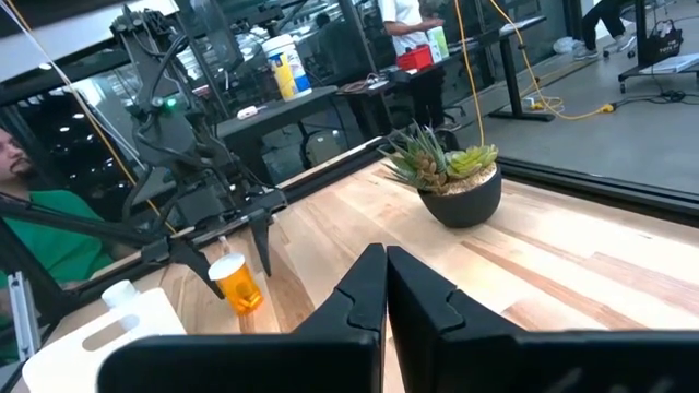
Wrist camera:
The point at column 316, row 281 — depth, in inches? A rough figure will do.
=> 18 in.
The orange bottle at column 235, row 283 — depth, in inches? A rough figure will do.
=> 17 in.
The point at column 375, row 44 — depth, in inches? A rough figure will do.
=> 129 in.
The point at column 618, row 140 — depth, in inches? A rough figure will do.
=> 87 in.
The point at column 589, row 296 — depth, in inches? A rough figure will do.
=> 11 in.
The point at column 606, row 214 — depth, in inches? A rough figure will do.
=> 14 in.
